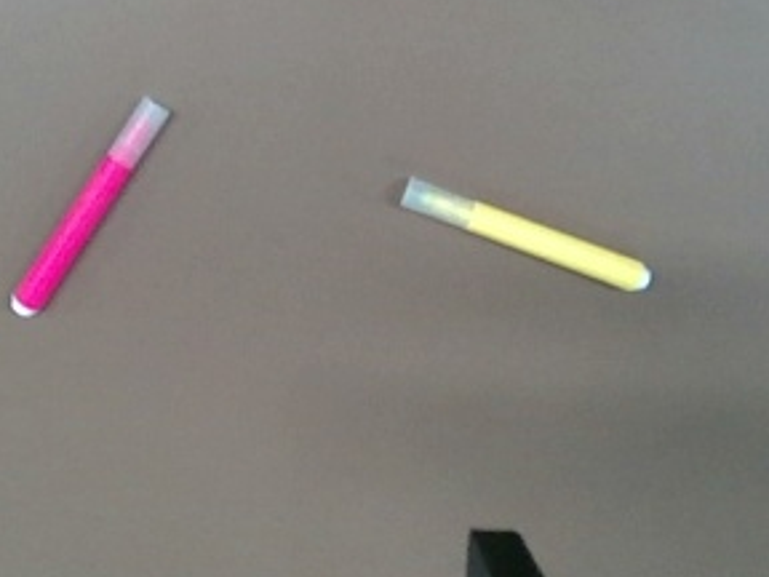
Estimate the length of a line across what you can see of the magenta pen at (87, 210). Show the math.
Actual size ≈ 13.2 cm
Opposite edges: (18, 314), (158, 105)
Apparent size = √((158 - 18)² + (314 - 105)²) = 252 px
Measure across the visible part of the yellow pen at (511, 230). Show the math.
Actual size ≈ 13.5 cm
Opposite edges: (404, 191), (649, 282)
Apparent size = √((649 - 404)² + (282 - 191)²) = 261 px
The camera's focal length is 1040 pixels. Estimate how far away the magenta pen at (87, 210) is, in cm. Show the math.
Distance = focal length × actual size / apparent size = 1040 × 13.2 / 252 = 54.5 cm
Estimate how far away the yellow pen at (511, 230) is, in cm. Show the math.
Distance = focal length × actual size / apparent size = 1040 × 13.5 / 261 = 53.8 cm
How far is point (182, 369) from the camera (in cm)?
55.3
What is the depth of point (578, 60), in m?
0.524
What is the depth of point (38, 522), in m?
0.568
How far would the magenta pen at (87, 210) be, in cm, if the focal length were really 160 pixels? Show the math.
Distance = focal length × actual size / apparent size = 160 × 13.2 / 252 = 8.4 cm
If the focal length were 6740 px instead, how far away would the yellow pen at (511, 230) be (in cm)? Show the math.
Distance = focal length × actual size / apparent size = 6740 × 13.5 / 261 = 348.6 cm
